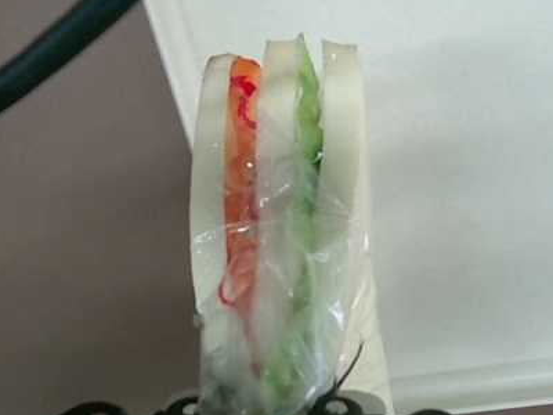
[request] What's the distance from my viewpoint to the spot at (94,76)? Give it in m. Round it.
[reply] Around 0.27 m.
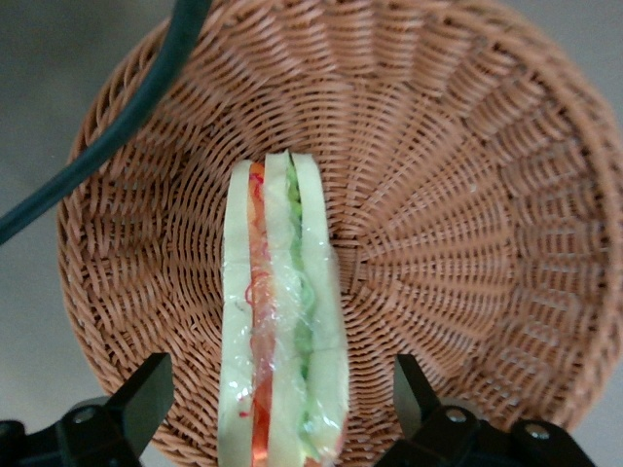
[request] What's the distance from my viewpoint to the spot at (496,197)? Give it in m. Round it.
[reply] Around 0.21 m.
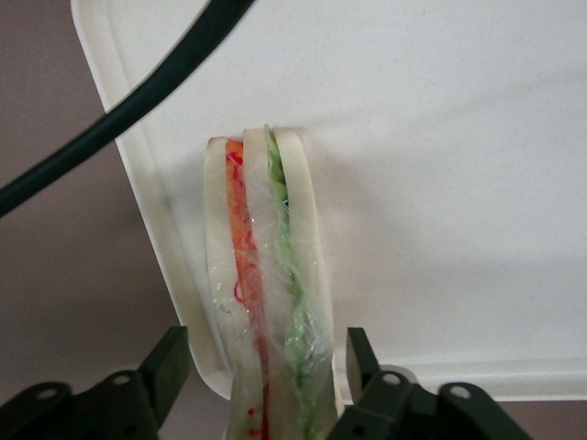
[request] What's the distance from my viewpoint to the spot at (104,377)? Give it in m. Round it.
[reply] Around 0.27 m.
